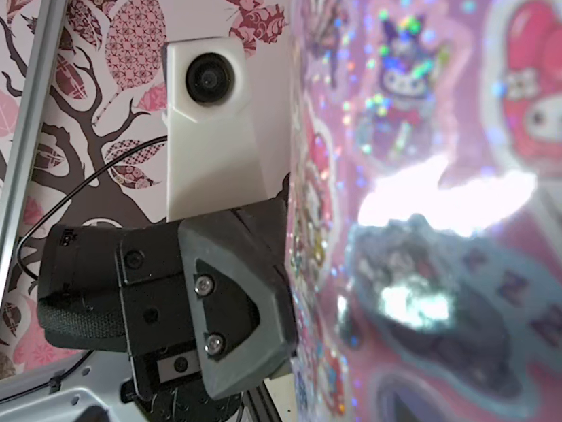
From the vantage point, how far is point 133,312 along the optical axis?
0.19 metres

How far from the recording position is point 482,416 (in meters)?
0.07

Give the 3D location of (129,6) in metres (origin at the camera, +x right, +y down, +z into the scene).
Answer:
(-0.231, -0.290, 0.662)

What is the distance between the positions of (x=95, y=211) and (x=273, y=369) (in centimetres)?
62.7

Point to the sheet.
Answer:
[515, 128]

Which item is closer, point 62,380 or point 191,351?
point 191,351

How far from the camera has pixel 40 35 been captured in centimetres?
61.0

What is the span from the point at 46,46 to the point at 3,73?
0.261 feet

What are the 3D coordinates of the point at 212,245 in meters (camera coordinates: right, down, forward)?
(-0.026, 0.011, 0.171)

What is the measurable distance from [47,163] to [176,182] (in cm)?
56.1

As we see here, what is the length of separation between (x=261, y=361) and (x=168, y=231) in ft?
0.23

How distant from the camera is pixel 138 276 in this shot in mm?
190

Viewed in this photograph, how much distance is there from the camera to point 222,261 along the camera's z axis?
0.17m

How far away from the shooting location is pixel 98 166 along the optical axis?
697 mm

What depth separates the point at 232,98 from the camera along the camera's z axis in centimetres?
19.3

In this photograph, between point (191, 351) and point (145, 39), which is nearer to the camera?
point (191, 351)

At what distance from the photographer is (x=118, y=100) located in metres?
0.69

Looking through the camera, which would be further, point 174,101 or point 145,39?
point 145,39
